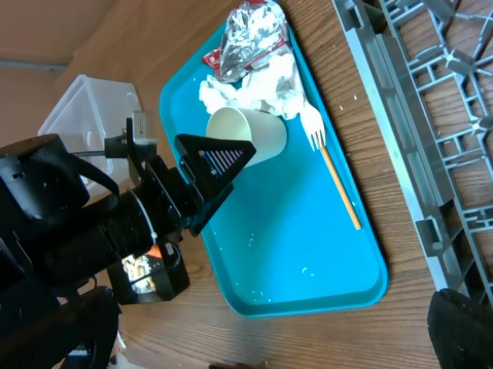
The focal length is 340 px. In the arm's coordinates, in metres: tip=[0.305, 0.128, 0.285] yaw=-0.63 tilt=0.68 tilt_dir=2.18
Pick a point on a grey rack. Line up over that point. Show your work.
Grey rack: at (427, 189)
Spot straight below the gripper: (457, 169)
Gap right in the image ≈ -0.010 m
Gap up in the image ≈ -0.008 m
Image right, in the arm's axes = (cos(yaw), sin(yaw)) = (cos(-0.63), sin(-0.63)) = (0.808, -0.589)
Image up, in the arm's axes = (-sin(yaw), cos(yaw)) = (0.589, 0.808)
Move = gap right × image right + gap up × image up = -0.010 × (0.808, -0.589) + (-0.008) × (0.589, 0.808) = (-0.013, -0.001) m
Target = tip + move = (0.305, 0.128) + (-0.013, -0.001) = (0.292, 0.127) m
Length of the move = √((-0.013)² + (-0.001)²) = 0.013 m
Already lined up (within 0.02 m)? 0.013 < 0.02, so yes
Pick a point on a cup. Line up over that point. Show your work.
Cup: at (236, 123)
Spot straight below the gripper: (457, 169)
Gap right in the image ≈ -0.233 m
Gap up in the image ≈ 0.038 m
Image right, in the arm's axes = (cos(yaw), sin(yaw)) = (cos(-0.63), sin(-0.63)) = (0.808, -0.589)
Image up, in the arm's axes = (-sin(yaw), cos(yaw)) = (0.589, 0.808)
Move = gap right × image right + gap up × image up = -0.233 × (0.808, -0.589) + 0.038 × (0.589, 0.808) = (-0.166, 0.168) m
Target = tip + move = (0.305, 0.128) + (-0.166, 0.168) = (0.139, 0.296) m
Length of the move = √((-0.166)² + 0.168²) = 0.236 m
Already lined up (within 0.02 m)? 0.236 ≥ 0.02, so no
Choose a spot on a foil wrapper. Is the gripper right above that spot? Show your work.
Foil wrapper: at (256, 39)
Spot straight below the gripper: (457, 169)
Gap right in the image ≈ -0.228 m
Gap up in the image ≈ 0.138 m
Image right, in the arm's axes = (cos(yaw), sin(yaw)) = (cos(-0.63), sin(-0.63)) = (0.808, -0.589)
Image up, in the arm's axes = (-sin(yaw), cos(yaw)) = (0.589, 0.808)
Move = gap right × image right + gap up × image up = -0.228 × (0.808, -0.589) + 0.138 × (0.589, 0.808) = (-0.103, 0.246) m
Target = tip + move = (0.305, 0.128) + (-0.103, 0.246) = (0.202, 0.374) m
Length of the move = √((-0.103)² + 0.246²) = 0.267 m
Lined up (within 0.02 m)? 0.267 ≥ 0.02, so no
